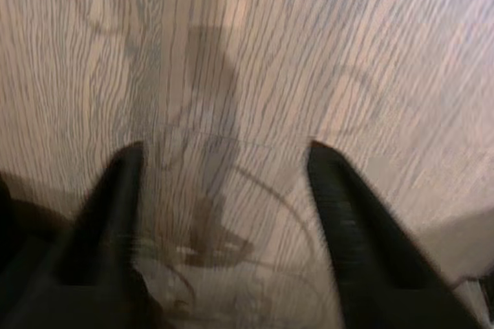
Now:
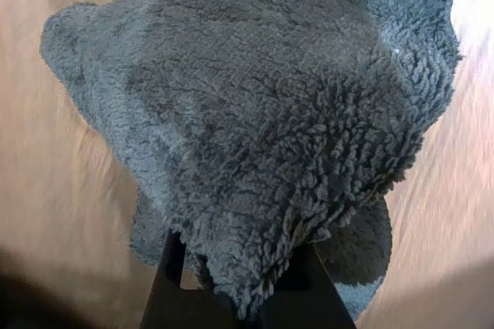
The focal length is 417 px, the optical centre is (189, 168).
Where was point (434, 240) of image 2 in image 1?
[445, 186]
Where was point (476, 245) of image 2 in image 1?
[485, 193]
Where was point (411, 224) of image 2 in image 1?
[425, 170]
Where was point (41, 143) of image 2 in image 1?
[49, 71]
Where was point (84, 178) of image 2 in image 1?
[95, 109]
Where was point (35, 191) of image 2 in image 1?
[45, 119]
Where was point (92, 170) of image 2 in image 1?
[103, 102]
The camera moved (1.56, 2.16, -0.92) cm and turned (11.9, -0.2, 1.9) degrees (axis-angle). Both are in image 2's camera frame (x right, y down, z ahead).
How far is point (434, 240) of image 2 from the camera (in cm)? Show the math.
In image 1: (445, 186)
Lens distortion: too large to triangulate
Depth ≈ 39.6 cm
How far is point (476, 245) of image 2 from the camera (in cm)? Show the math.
In image 1: (485, 193)
Lens distortion: too large to triangulate
Depth ≈ 39.1 cm
